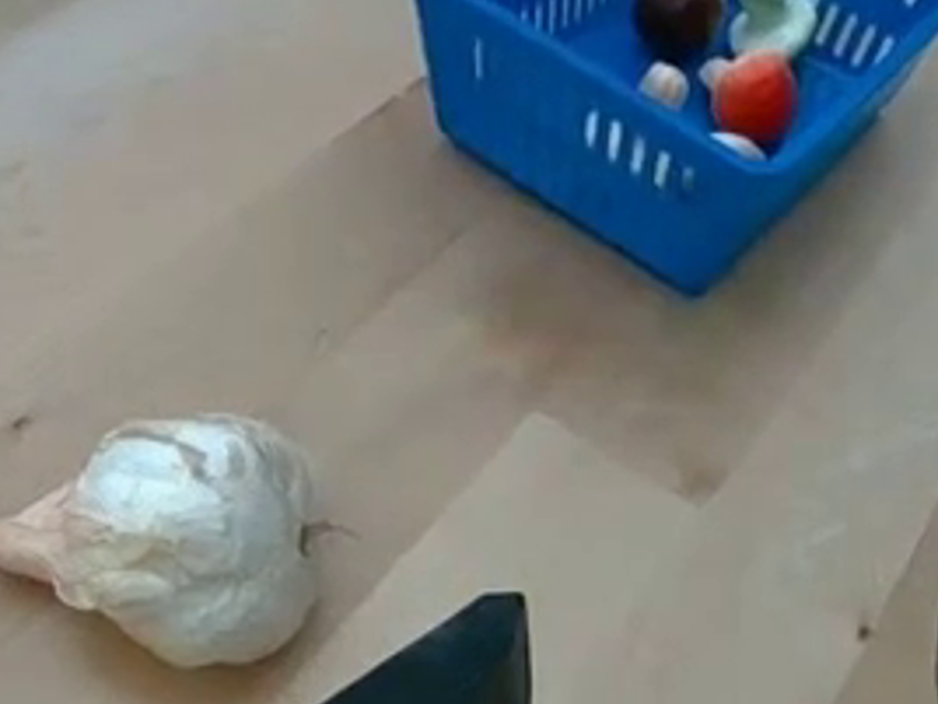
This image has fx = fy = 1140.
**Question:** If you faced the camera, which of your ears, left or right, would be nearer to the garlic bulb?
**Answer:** Right.

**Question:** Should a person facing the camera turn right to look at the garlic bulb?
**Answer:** Yes.

